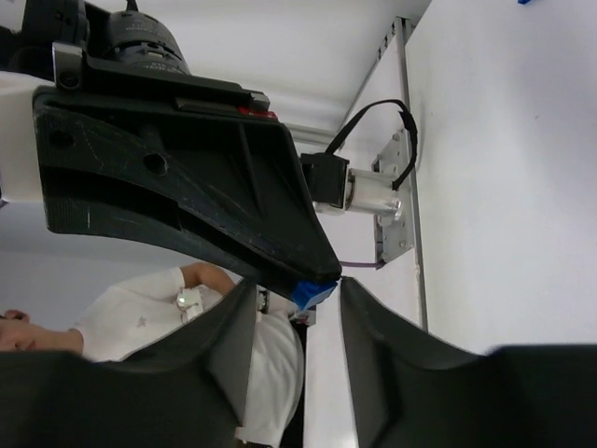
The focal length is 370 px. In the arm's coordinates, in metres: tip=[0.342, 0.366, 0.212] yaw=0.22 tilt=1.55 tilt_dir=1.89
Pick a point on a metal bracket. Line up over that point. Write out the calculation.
Metal bracket: at (395, 235)
Going straight down, the gripper lands at: (298, 281)
Error right in the picture ≈ -0.278 m (measured in the arm's xy plane; from this camera angle, the point appears right of the landing spot)
Error up in the picture ≈ 0.240 m
Picture right, in the arm's axes = (cos(yaw), sin(yaw)) = (cos(0.22), sin(0.22)) = (0.976, 0.218)
Picture up, in the arm's axes = (-sin(yaw), cos(yaw)) = (-0.218, 0.976)
Move = error right × picture right + error up × picture up = -0.278 × (0.976, 0.218) + 0.240 × (-0.218, 0.976) = (-0.324, 0.174) m
New position = tip + move = (0.342, 0.366) + (-0.324, 0.174) = (0.018, 0.540) m
Distance to move = √((-0.324)² + 0.174²) = 0.368 m
Lined up before the move (within 0.02 m)? 0.368 ≥ 0.02, so no
